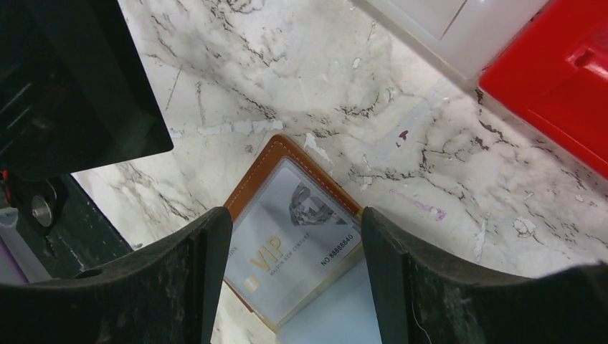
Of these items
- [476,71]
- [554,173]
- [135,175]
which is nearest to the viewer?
[476,71]

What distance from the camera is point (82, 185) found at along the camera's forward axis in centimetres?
26.0

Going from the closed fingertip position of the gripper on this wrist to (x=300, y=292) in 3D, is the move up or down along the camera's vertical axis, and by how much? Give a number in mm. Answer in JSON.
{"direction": "down", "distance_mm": 48}

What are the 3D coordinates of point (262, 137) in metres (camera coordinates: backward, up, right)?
(-0.172, 0.020, -0.024)

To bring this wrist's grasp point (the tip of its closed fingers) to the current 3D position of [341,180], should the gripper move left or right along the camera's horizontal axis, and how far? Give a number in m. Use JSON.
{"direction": "right", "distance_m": 0.023}

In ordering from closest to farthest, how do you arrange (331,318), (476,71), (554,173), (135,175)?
(476,71) < (554,173) < (331,318) < (135,175)

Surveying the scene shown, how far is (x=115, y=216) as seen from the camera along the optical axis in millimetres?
249

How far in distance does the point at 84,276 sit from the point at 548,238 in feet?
0.521

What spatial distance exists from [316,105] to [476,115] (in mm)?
71

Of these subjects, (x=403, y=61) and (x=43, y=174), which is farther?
(x=403, y=61)

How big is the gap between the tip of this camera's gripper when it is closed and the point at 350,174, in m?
0.033

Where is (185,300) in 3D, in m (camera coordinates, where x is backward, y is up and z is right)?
(-0.094, -0.039, -0.037)

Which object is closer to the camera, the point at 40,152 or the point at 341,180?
the point at 40,152

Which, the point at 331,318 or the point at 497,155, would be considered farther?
the point at 331,318

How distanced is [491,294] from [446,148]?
9.9 cm

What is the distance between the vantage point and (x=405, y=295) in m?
0.083

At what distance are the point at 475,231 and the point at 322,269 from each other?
76 millimetres

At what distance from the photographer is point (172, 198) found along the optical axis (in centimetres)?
21.5

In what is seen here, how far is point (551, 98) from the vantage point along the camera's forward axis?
3.22 inches

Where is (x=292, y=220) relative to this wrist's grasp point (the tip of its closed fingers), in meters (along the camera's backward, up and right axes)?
(-0.016, -0.006, -0.002)

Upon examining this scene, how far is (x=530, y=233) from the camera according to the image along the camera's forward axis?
12.6cm

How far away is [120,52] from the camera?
8.7cm

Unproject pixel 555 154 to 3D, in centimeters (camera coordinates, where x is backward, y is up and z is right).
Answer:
(-11.7, 0.7, 9.5)

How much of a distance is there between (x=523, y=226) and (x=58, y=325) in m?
0.151

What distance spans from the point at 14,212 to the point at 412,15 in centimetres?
41.2

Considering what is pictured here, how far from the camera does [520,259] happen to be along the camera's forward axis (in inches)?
5.12

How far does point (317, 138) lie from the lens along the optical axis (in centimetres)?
15.8
